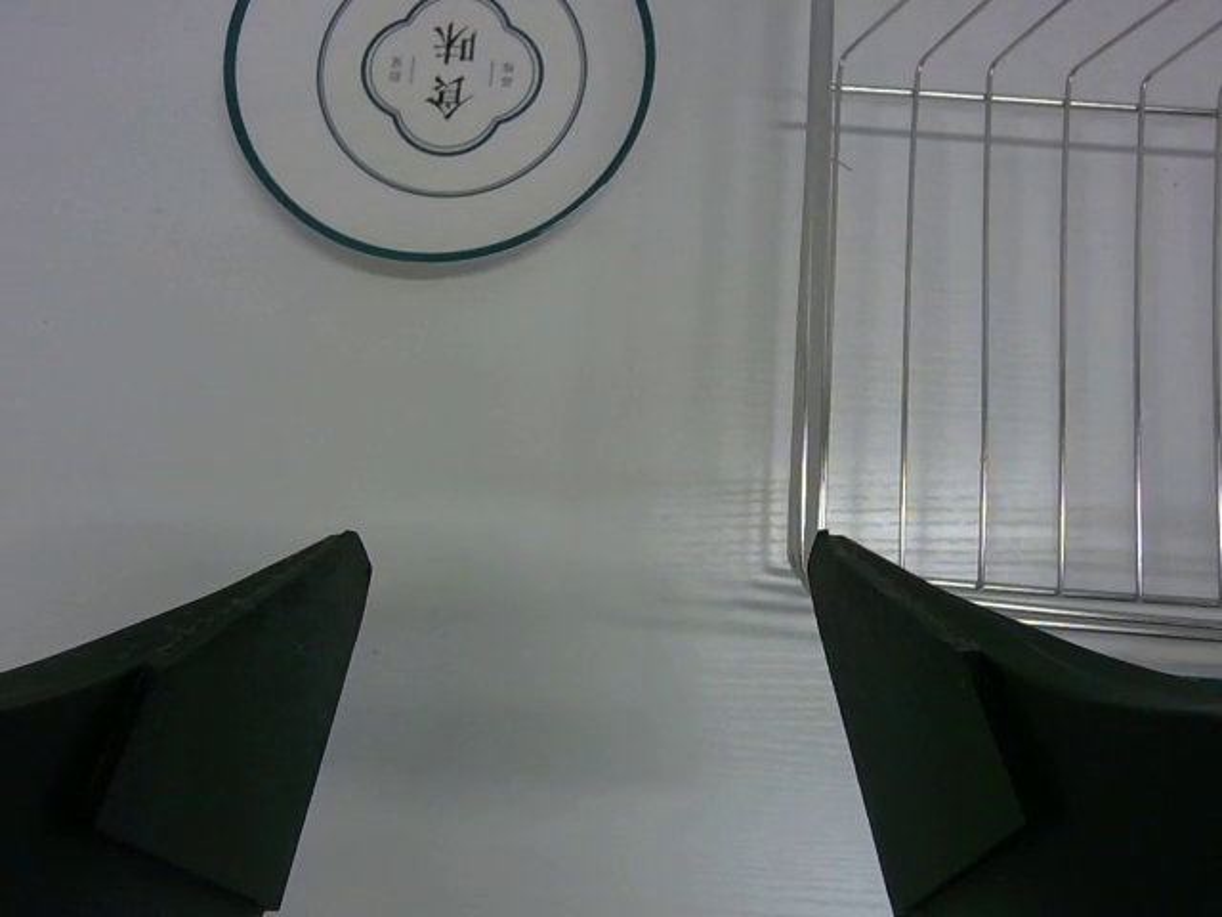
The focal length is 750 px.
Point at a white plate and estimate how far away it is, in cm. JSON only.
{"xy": [426, 128], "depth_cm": 32.1}
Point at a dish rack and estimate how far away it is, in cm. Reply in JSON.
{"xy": [1007, 383], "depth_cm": 30.6}
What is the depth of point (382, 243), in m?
0.32
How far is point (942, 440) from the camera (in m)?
0.30
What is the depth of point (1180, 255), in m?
0.31
